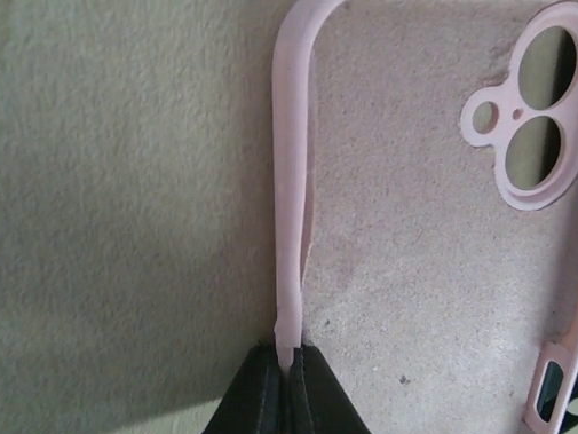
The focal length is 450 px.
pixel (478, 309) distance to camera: 0.128 m
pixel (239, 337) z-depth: 0.093 m
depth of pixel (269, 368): 0.081 m
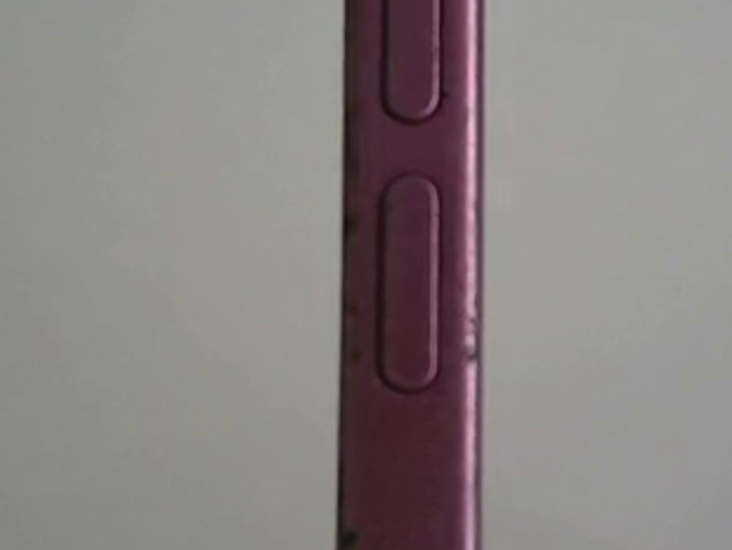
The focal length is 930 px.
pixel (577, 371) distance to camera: 0.603 m
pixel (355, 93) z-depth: 0.070 m
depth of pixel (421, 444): 0.065 m
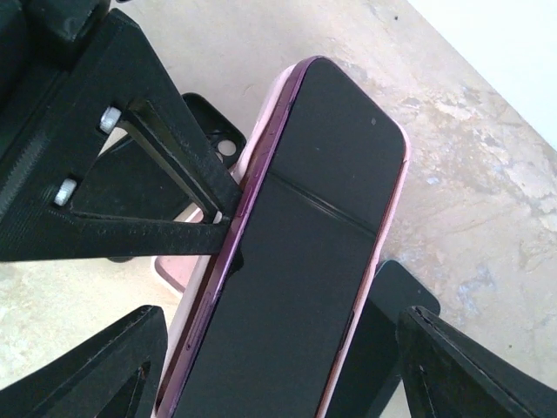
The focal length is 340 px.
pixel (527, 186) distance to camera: 0.408 m
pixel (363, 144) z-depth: 0.140 m
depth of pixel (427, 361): 0.075 m
